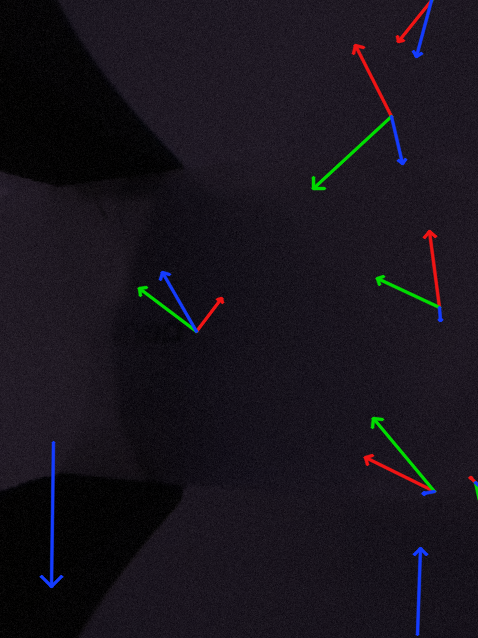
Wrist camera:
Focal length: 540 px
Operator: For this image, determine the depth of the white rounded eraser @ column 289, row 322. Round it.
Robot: 10cm
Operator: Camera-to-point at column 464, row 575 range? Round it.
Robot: 26cm
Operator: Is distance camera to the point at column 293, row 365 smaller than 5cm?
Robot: No
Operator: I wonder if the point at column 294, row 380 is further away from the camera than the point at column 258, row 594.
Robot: No
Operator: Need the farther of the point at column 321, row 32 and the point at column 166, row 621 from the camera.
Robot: The point at column 166, row 621
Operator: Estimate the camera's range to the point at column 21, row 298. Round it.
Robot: 12cm
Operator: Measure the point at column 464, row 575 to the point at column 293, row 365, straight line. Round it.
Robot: 21cm
